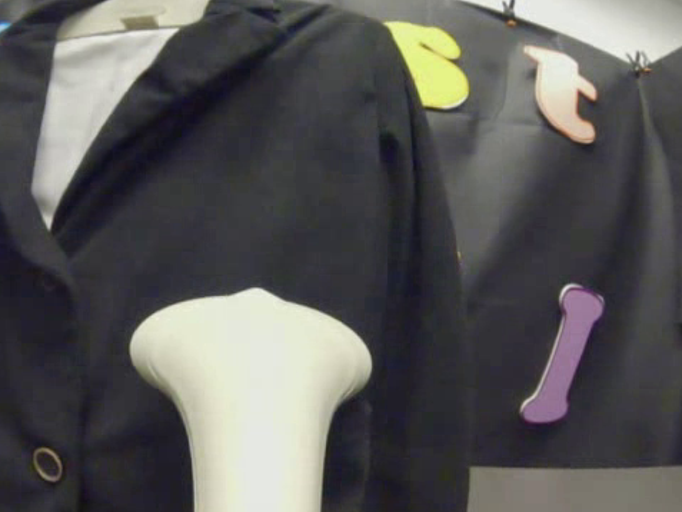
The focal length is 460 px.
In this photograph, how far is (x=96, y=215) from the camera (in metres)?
0.245

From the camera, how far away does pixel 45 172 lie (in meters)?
0.253

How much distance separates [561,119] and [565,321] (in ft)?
1.571

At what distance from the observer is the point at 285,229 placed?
26.0 centimetres

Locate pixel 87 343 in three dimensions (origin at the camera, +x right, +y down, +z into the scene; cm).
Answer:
(-13.5, 4.9, 21.7)

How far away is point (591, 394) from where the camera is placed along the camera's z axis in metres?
0.849

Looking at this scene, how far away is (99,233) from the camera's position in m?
0.241

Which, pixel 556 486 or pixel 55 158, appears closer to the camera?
pixel 55 158

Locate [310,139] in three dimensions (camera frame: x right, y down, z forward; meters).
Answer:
(-0.016, -0.086, 0.287)

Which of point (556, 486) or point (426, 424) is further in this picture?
point (556, 486)

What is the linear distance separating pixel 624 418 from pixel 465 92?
0.830 metres

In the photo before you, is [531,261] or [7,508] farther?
[531,261]

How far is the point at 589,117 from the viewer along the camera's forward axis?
2.890ft

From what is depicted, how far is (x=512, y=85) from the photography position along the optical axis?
865 mm

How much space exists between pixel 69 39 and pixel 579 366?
1032 millimetres

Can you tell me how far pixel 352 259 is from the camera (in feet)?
0.873

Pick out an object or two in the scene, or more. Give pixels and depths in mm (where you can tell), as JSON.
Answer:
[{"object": "round button", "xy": [46, 464], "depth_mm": 188}, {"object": "pale hanger", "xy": [143, 5]}, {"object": "dark matte jacket", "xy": [193, 240], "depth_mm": 246}]

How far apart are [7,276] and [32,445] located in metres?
0.114
